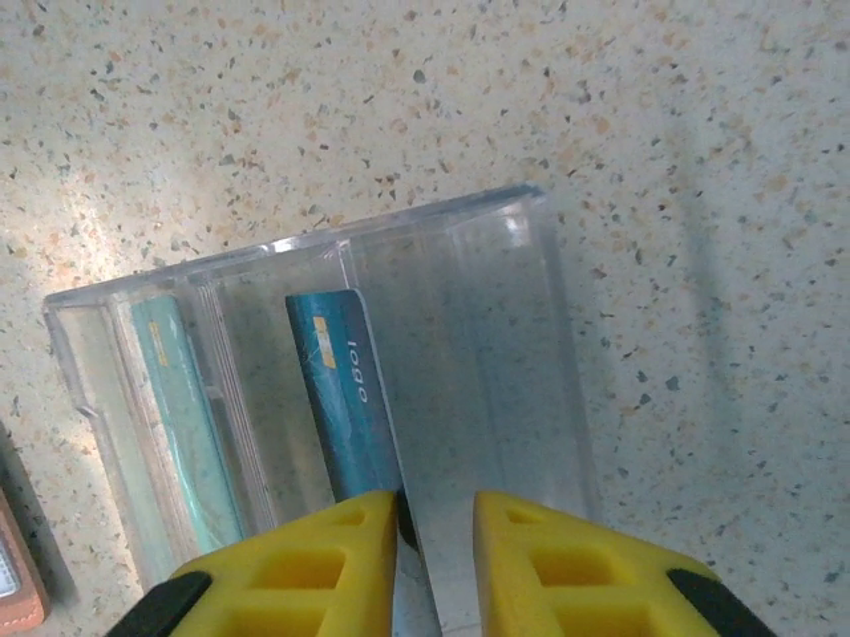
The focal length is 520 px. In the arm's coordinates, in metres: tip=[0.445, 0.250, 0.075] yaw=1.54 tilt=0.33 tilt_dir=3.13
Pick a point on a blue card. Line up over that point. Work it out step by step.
Blue card: pixel (348, 398)
Spot straight below the gripper: (434, 416)
Error right in the image ≈ -0.017 m
Error up in the image ≈ 0.018 m
Image right, in the arm's axes = (cos(yaw), sin(yaw)) = (cos(1.54), sin(1.54)) = (0.031, 1.000)
Image up, in the arm's axes = (-sin(yaw), cos(yaw)) = (-1.000, 0.031)
Move = error right * image right + error up * image up = -0.017 * (0.031, 1.000) + 0.018 * (-1.000, 0.031) = (-0.019, -0.016) m
Goal = tip + move = (0.445, 0.250) + (-0.019, -0.016) = (0.426, 0.234) m
Distance to move = sqrt((-0.019)^2 + (-0.016)^2) = 0.025 m
Lined up before moving (within 0.02 m)? 0.025 >= 0.02, so no
